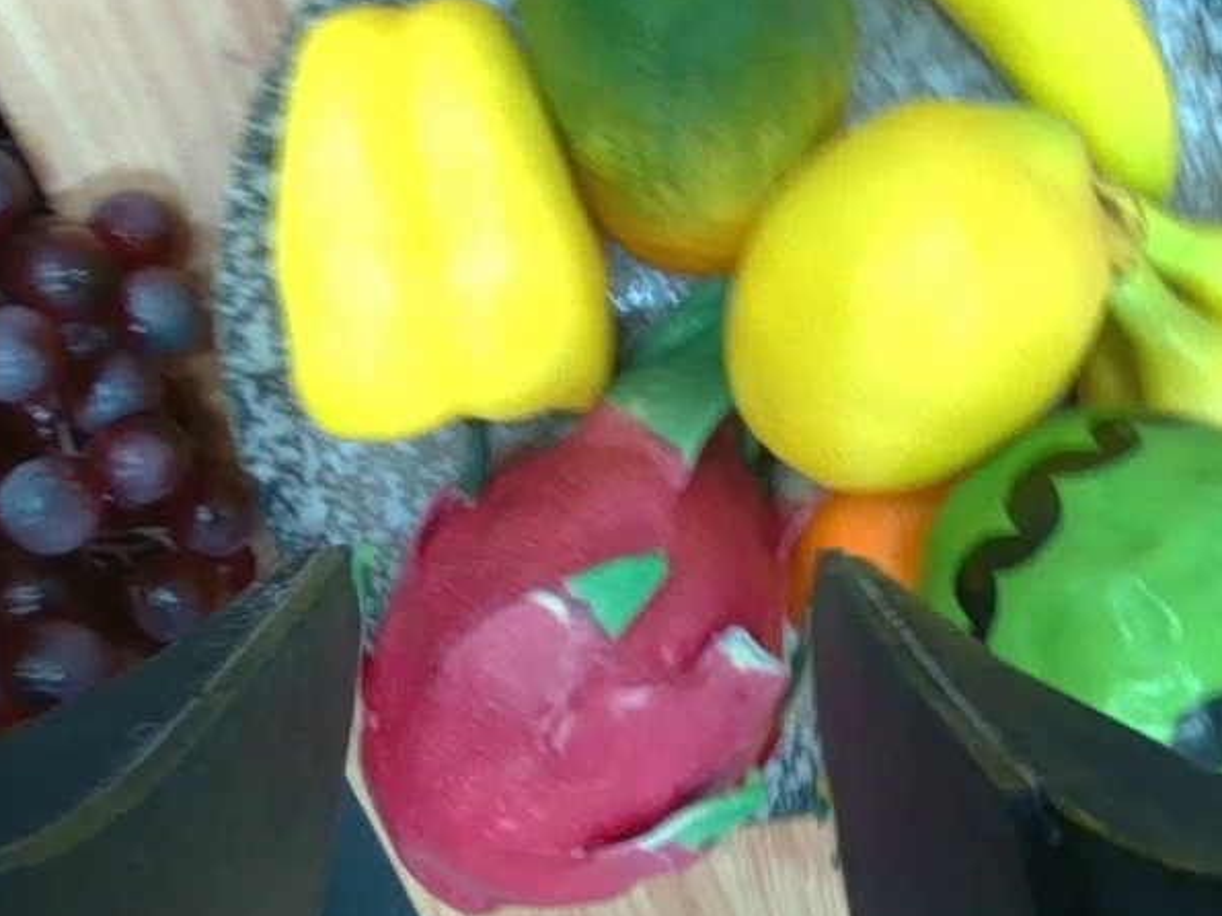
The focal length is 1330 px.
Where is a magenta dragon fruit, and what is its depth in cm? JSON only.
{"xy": [580, 639], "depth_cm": 26.0}
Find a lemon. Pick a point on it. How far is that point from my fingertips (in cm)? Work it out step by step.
Where the fingertips would meet: pixel (581, 580), depth ≈ 14.9 cm
Lemon: pixel (927, 259), depth ≈ 22.9 cm
Ahead = object depth - fingertip depth = 22.9 - 14.9 = 8.0 cm
Right of the fingertips ≈ 5.9 cm
Down from the fingertips ≈ -4.6 cm
Total distance = sqrt(ahead^2 + right^2 + down^2) = sqrt(8.0^2 + 5.9^2 + (-4.6)^2) = 11.0 cm
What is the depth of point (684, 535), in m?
0.269
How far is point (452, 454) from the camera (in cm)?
33.2
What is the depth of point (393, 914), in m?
0.412
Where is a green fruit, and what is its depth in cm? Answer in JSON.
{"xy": [1138, 557], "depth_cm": 22.0}
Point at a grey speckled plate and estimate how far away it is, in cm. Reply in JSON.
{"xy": [344, 489], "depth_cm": 32.8}
